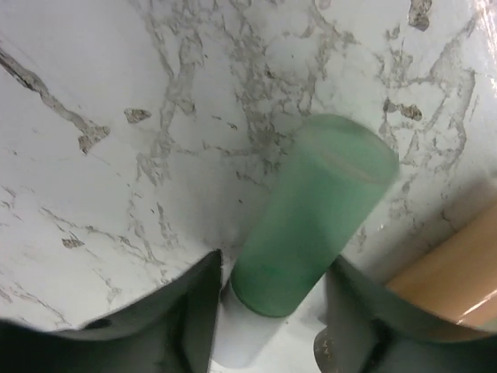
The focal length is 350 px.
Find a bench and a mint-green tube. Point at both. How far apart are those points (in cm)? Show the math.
Bench: at (95, 71), depth ≈ 11.2 cm
Mint-green tube: at (311, 212), depth ≈ 10.6 cm
Offset in the image plane ≈ 8.4 cm
Depth offset = 11.2 − 10.6 = 0.6 cm
Distance = √(offset in the image plane² + depth offset²) = √(8.4² + 0.6²) = 8.4 cm
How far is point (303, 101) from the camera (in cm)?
11.1
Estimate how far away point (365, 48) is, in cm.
9.9
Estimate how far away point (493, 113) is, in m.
0.107
